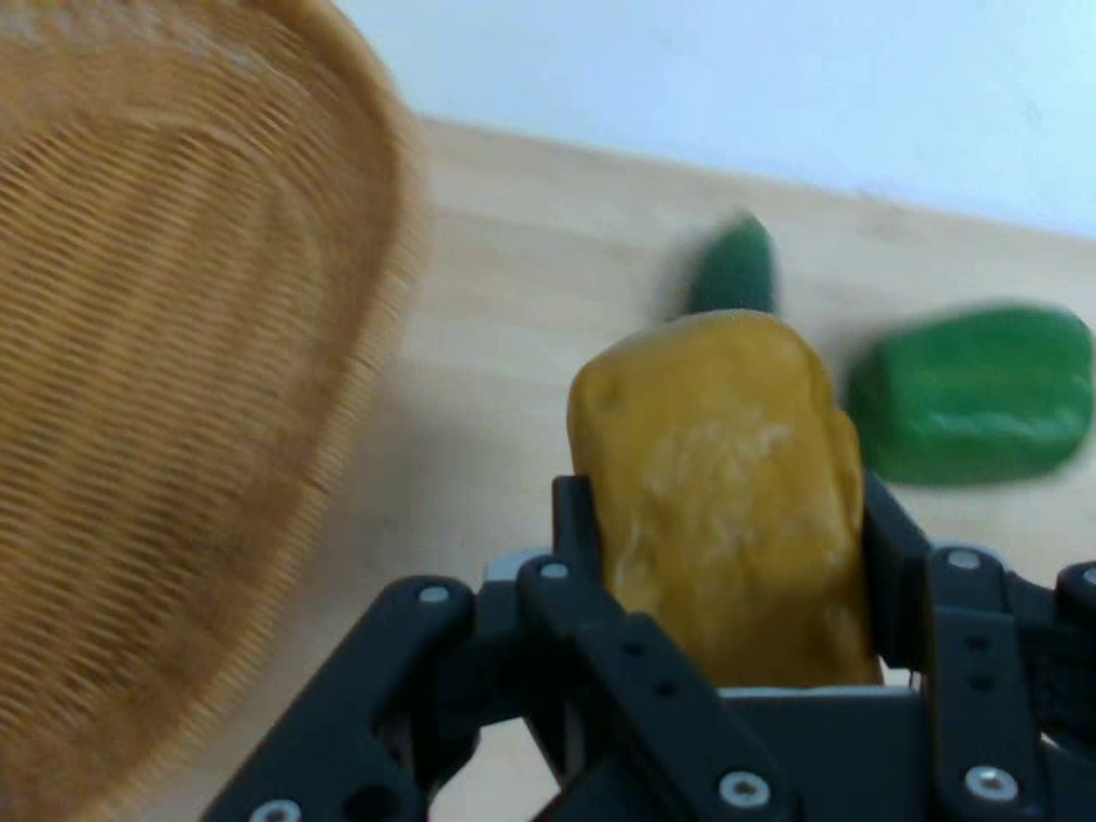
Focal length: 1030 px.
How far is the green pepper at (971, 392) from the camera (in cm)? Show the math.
True size ≈ 6.9 cm
Opposite edges: (966, 312), (978, 485)
Size in pixels = √((978 − 966)² + (485 − 312)²) = 173 px
Depth = focal length × true size ÷ size in pixels = 1030 × 6.9 ÷ 173 = 41.1 cm
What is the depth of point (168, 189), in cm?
42.8
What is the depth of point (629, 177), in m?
0.484
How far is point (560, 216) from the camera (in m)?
0.471
